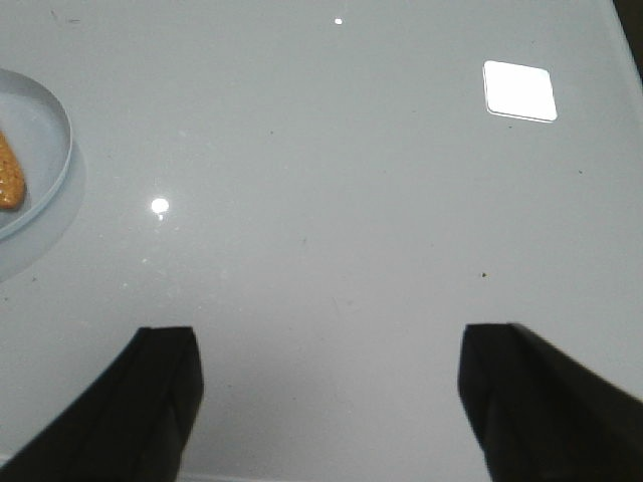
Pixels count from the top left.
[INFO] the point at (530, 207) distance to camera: 44.8 cm
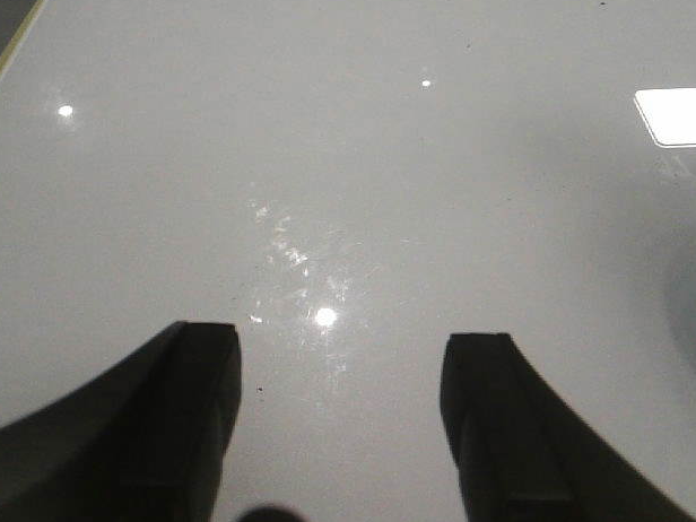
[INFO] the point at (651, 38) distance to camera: 54.1 cm
